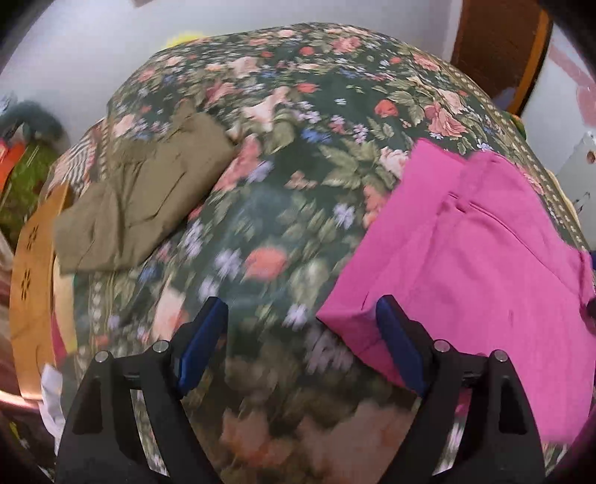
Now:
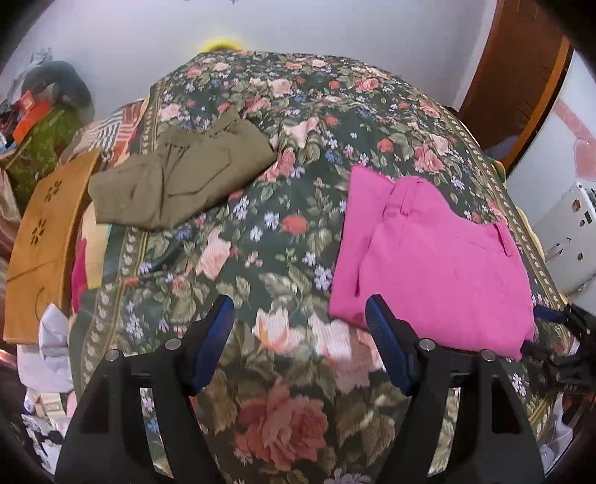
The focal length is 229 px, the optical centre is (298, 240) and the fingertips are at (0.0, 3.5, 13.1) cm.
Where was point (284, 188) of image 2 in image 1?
[244, 202]
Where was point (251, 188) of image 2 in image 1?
[204, 204]
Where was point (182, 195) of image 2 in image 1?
[141, 223]
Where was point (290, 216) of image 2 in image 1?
[257, 249]
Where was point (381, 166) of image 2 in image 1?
[386, 137]
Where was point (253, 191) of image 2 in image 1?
[207, 208]
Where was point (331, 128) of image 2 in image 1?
[308, 96]
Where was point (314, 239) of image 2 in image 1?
[300, 281]
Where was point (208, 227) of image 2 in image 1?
[171, 261]
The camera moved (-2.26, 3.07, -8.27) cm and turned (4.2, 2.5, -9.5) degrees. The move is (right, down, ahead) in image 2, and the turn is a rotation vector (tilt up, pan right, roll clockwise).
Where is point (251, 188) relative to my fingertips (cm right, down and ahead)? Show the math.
Same point in image 1: (204, 204)
Lens distortion: small
Corrected for the turn = (204, 204) rotated by (-4.2, -2.5, 9.5) degrees = (199, 205)
Shift in x = 199 − 251 = -52 px
Pixels from centre = 199 − 298 = -99 px
Depth = (focal length × move right − pixels from centre × move ahead) ÷ shift = (229 × (-2.26) − (-99) × (-8.27)) ÷ (-52) = (-517.54 − 818.73) ÷ (-52) = -1336.27 ÷ (-52) = 25.7 cm
Right of the camera ≈ -5.5 cm
Down from the camera ≈ -6.1 cm
From the fingertips = (right, down, depth) − fingertips = (-5.5, -6.1, 25.7) − (0.0, 3.5, 13.1) = (-5.5, -9.6, 12.6) cm
Is that point where the fingertips would close? no
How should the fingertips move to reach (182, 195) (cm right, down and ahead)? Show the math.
Same point in image 1: (141, 223)
Lens distortion: too large to triangulate
Depth by eye ≈ 30.7 cm
Right of the camera ≈ -17.3 cm
Down from the camera ≈ -6.7 cm
From the fingertips = (right, down, depth) − fingertips = (-17.3, -6.7, 30.7) − (0.0, 3.5, 13.1) = (-17.3, -10.2, 17.6) cm
Is that point where the fingertips would close? no
